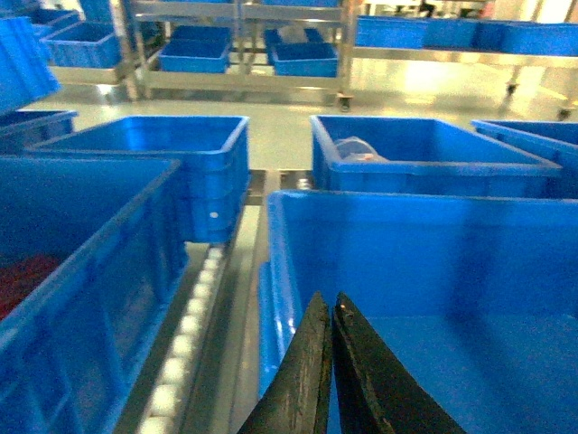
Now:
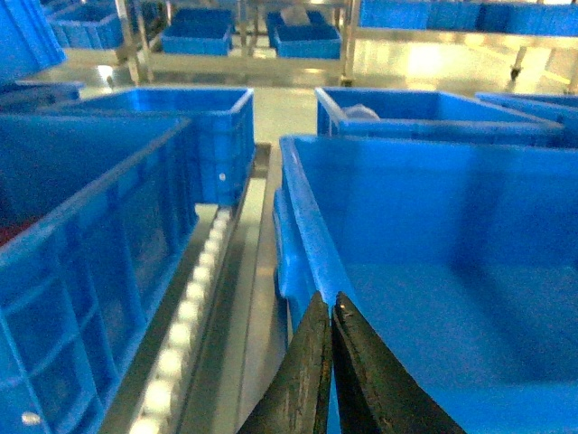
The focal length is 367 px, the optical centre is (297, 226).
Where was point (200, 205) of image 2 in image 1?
[190, 243]
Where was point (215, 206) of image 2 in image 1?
[206, 244]
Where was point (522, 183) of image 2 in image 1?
[519, 235]
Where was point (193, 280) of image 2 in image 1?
[180, 333]
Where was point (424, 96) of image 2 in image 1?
[420, 122]
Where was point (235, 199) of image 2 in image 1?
[227, 235]
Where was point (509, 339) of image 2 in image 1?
[508, 405]
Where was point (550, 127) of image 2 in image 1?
[545, 168]
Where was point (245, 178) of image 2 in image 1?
[238, 212]
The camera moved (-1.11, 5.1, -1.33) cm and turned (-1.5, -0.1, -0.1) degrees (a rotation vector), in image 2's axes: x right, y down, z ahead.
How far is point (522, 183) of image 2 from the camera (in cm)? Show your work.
Match in image 1: (519, 235)
Lens distortion: small
Without the rotation = (519, 235) rotated by (1.5, 0.1, 0.1) degrees = (520, 226)
Disparity in y = 226 − 183 = 43 px
Pixels from centre = 226 − 226 = 0 px
Depth = (focal length × move down − pixels from centre × move ahead) / disparity = (367 × 5.1 − 0 × (-1.33)) / 43 = (1871.7 − 0) / 43 = 1871.7 / 43 = 43.5 cm
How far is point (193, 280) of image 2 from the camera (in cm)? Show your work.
Match in image 1: (180, 333)
Lens distortion: small
Without the rotation = (180, 333) rotated by (1.5, 0.1, 0.1) degrees = (181, 322)
Disparity in y = 322 − 280 = 42 px
Pixels from centre = 322 − 226 = 96 px
Depth = (focal length × move down − pixels from centre × move ahead) / disparity = (367 × 5.1 − 96 × (-1.33)) / 42 = (1871.7 − (-127.68)) / 42 = 1999.38 / 42 = 47.6 cm
